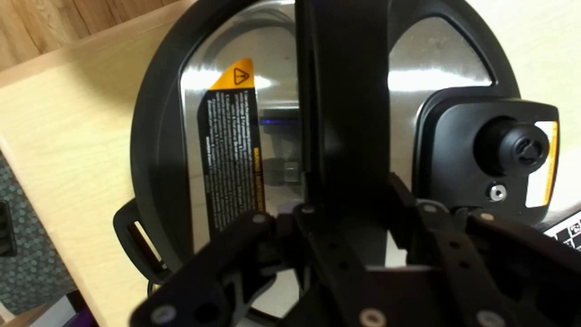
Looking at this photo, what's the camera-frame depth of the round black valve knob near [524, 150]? It's 16.8 centimetres away.
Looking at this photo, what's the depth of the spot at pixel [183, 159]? It's 19.0 centimetres away.
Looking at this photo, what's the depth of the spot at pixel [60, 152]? It's 48.3 centimetres away.
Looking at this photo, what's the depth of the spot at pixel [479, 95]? It's 19.5 centimetres away.
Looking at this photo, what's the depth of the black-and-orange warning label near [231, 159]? It's 18.6 centimetres away.
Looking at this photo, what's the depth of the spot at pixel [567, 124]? It's 48.2 centimetres away.
